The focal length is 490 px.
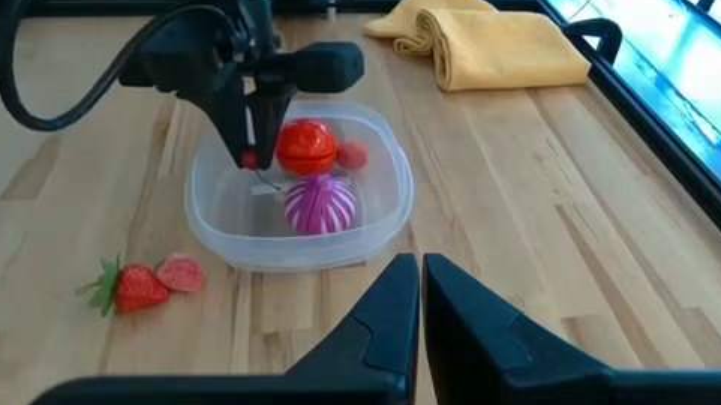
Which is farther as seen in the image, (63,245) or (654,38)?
(654,38)

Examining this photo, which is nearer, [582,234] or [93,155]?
[582,234]

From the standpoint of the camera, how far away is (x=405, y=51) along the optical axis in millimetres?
626

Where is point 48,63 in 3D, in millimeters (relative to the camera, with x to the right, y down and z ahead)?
(-366, -163, 576)

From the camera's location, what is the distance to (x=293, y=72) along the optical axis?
1.118ft

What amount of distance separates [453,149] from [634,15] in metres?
3.244

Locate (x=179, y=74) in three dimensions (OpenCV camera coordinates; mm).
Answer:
(-108, -76, 290)

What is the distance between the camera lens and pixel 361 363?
61mm

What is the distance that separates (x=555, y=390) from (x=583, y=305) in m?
0.359

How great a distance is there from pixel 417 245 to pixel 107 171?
28.9cm

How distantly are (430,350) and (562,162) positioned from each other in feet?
1.436

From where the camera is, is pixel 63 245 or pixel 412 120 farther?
pixel 412 120

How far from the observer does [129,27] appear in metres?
0.649

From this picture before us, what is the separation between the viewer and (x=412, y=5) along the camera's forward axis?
66.9 cm

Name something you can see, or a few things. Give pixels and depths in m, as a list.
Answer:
- strawberry (131,284): 0.339 m

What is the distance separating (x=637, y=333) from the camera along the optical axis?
1.141 ft

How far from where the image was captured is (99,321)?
34.1 centimetres

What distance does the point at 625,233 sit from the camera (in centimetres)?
41.7
